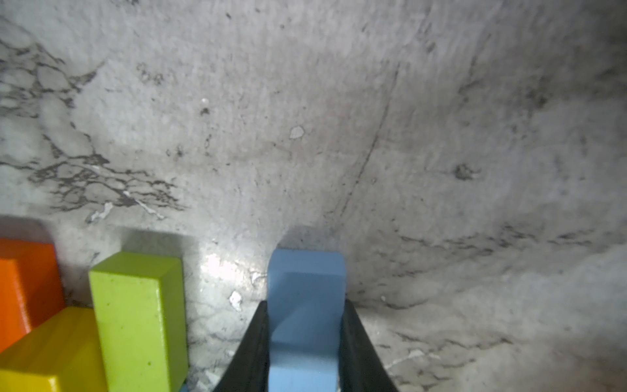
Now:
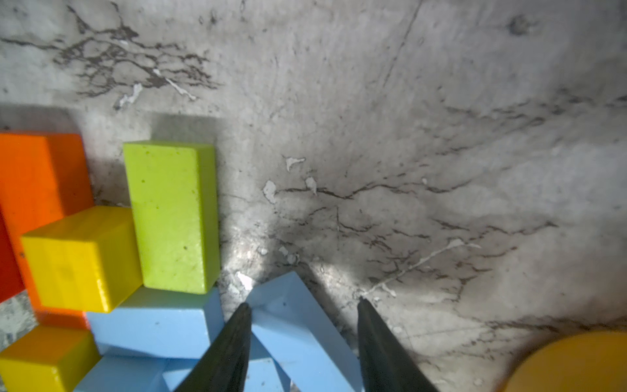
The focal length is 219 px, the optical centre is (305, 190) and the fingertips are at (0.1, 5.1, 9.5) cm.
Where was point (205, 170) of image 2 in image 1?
[169, 290]
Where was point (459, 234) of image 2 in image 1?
[419, 346]
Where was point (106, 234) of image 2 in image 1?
[68, 366]
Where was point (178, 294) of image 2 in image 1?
out of view
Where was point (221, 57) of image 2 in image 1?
[188, 185]
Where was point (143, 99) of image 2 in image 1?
[114, 215]
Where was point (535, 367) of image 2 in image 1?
out of view
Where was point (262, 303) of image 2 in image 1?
out of view
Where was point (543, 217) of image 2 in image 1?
[498, 334]
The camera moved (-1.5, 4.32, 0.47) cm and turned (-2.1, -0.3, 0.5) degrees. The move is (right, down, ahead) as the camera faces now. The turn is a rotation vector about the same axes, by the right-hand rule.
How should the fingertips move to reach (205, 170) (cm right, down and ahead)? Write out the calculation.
Same point in image 1: (169, 290)
Lens distortion: small
Without the rotation = (169, 290) rotated by (2.1, 0.3, -0.5) degrees = (174, 281)
Disparity in y = 281 - 170 = 111 px
Pixels from centre = 281 - 190 = 91 px
Depth = (focal length * move down - pixels from centre * move ahead) / disparity = (219 * 4.32 - 91 * 0.47) / 111 = (946.08 - 42.77) / 111 = 903.31 / 111 = 8.1 cm
Right of the camera = (x - centre x) * depth / focal length = (205 - 305) * 8.1 / 219 = -3.7 cm
Down from the camera = (y - centre y) * depth / focal length = (170 - 190) * 8.1 / 219 = -0.7 cm
From the fingertips = (right, down, depth) - fingertips = (-3.7, -0.7, 8.1) - (0.1, 5.1, 9.5) = (-3.8, -5.8, -1.4) cm
Between the fingers? no
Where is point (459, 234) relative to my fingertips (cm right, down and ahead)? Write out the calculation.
Same point in image 1: (419, 346)
Lens distortion: small, but non-square pixels can throw off triangulation
Estimated depth ≈ 9.6 cm
Right of the camera = (x - centre x) * depth / focal length = (459 - 305) * 9.6 / 219 = 6.8 cm
Down from the camera = (y - centre y) * depth / focal length = (234 - 190) * 9.6 / 219 = 1.9 cm
From the fingertips = (right, down, depth) - fingertips = (6.8, 1.9, 9.6) - (0.1, 5.1, 9.5) = (6.7, -3.2, 0.1) cm
Between the fingers? no
